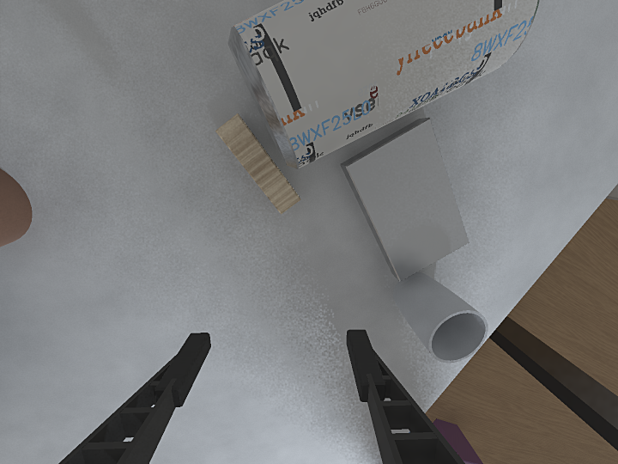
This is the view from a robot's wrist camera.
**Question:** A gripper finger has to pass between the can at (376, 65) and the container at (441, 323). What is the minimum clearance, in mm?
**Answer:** 118

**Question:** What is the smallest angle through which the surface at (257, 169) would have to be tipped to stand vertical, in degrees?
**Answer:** 90

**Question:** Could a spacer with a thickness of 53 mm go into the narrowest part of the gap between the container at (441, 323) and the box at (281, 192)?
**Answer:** Yes.

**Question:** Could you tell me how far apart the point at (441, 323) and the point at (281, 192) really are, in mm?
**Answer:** 129

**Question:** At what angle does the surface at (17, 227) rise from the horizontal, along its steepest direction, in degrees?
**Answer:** 90

